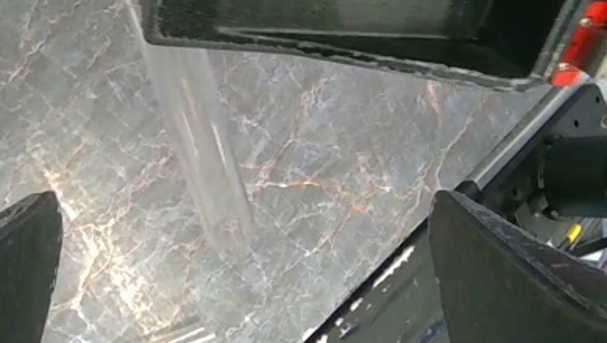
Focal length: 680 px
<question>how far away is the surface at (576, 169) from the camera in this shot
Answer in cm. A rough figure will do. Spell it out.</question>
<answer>fifty-one centimetres</answer>
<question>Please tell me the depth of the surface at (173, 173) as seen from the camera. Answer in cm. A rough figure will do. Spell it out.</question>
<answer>thirty-six centimetres</answer>
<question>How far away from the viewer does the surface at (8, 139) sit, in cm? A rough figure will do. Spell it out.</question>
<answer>thirty-one centimetres</answer>
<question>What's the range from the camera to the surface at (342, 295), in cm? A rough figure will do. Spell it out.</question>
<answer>forty-three centimetres</answer>
